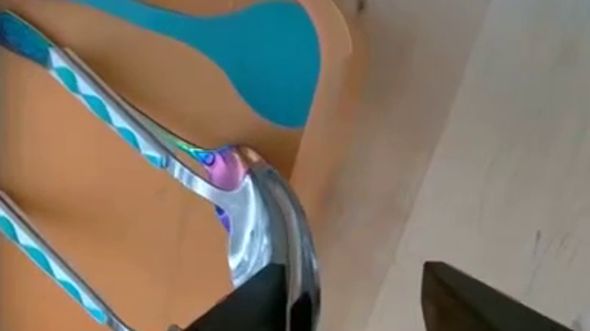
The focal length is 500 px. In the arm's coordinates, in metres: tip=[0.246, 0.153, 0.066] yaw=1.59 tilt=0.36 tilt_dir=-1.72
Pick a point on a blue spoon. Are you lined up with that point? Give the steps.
Blue spoon: at (224, 42)
Where the gripper would land: (406, 189)
Gap right in the image ≈ -0.068 m
Gap up in the image ≈ 0.050 m
Image right, in the arm's axes = (cos(yaw), sin(yaw)) = (cos(1.59), sin(1.59)) = (-0.019, 1.000)
Image up, in the arm's axes = (-sin(yaw), cos(yaw)) = (-1.000, -0.019)
Move = gap right * image right + gap up * image up = -0.068 * (-0.019, 1.000) + 0.050 * (-1.000, -0.019) = (-0.049, -0.069) m
Goal = tip + move = (0.246, 0.153) + (-0.049, -0.069) = (0.197, 0.084) m
Length of the move = sqrt((-0.049)^2 + (-0.069)^2) = 0.085 m
Lined up (within 0.02 m)? 0.085 >= 0.02, so no
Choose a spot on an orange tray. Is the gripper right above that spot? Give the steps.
Orange tray: at (117, 203)
Where the gripper would land: (406, 189)
Gap right in the image ≈ -0.130 m
Gap up in the image ≈ -0.019 m
Image right, in the arm's axes = (cos(yaw), sin(yaw)) = (cos(1.59), sin(1.59)) = (-0.019, 1.000)
Image up, in the arm's axes = (-sin(yaw), cos(yaw)) = (-1.000, -0.019)
Move = gap right * image right + gap up * image up = -0.130 * (-0.019, 1.000) + (-0.019) * (-1.000, -0.019) = (0.021, -0.130) m
Goal = tip + move = (0.246, 0.153) + (0.021, -0.130) = (0.267, 0.023) m
Length of the move = sqrt(0.021^2 + (-0.130)^2) = 0.132 m
Lined up (within 0.02 m)? 0.132 >= 0.02, so no
